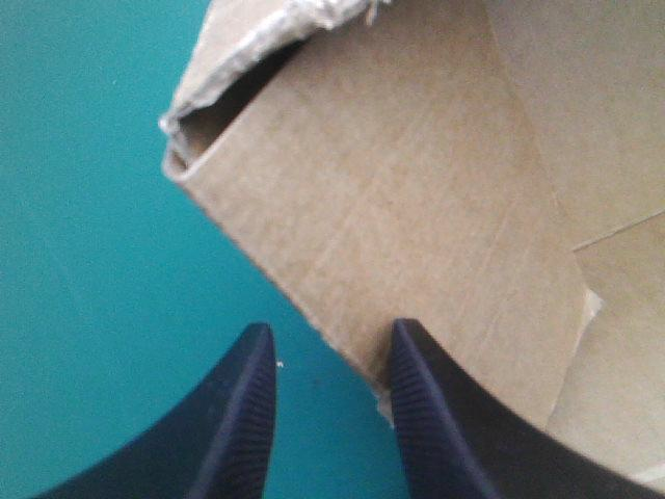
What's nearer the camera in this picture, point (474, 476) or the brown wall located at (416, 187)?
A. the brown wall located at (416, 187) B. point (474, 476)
B
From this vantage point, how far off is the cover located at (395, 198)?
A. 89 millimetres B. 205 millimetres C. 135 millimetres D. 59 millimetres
C
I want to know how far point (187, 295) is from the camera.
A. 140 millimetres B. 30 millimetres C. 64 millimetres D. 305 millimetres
D
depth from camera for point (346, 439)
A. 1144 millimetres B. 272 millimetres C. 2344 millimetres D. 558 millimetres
B
